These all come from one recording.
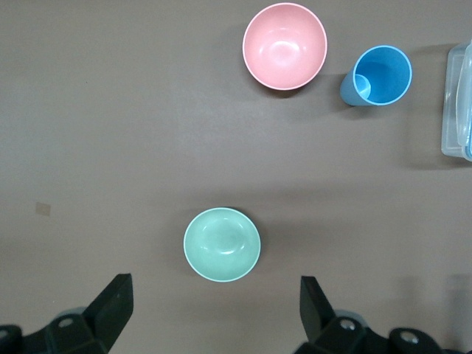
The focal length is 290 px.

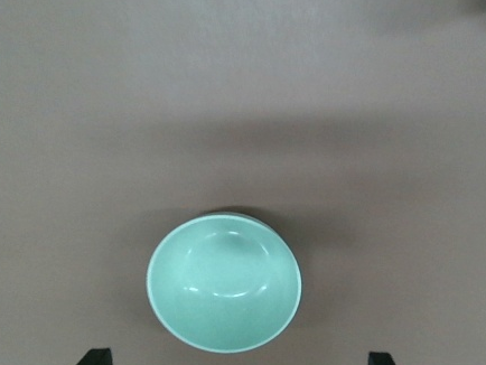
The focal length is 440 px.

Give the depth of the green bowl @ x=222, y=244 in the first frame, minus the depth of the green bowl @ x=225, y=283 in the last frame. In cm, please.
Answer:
11.7 centimeters
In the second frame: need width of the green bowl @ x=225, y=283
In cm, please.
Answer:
roughly 13.5 centimeters
